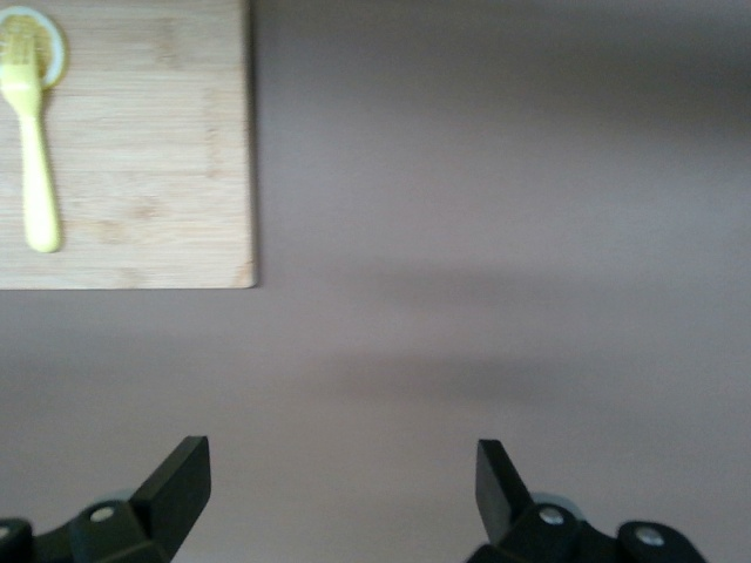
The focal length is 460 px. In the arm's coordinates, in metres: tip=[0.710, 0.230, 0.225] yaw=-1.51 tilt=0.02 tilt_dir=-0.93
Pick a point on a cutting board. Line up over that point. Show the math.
Cutting board: pixel (147, 116)
Where the gripper would land: (360, 324)
Gap right in the picture ≈ -0.160 m
Gap up in the picture ≈ 0.169 m
Picture right, in the arm's axes = (cos(yaw), sin(yaw)) = (cos(-1.51), sin(-1.51)) = (0.061, -0.998)
Picture up, in the arm's axes = (-sin(yaw), cos(yaw)) = (0.998, 0.061)
Move = gap right × picture right + gap up × picture up = -0.160 × (0.061, -0.998) + 0.169 × (0.998, 0.061) = (0.159, 0.170) m
Target = tip + move = (0.710, 0.230) + (0.159, 0.170) = (0.869, 0.400) m
Distance to move = √(0.159² + 0.170²) = 0.233 m
Lined up before the move (within 0.02 m)? 0.233 ≥ 0.02, so no
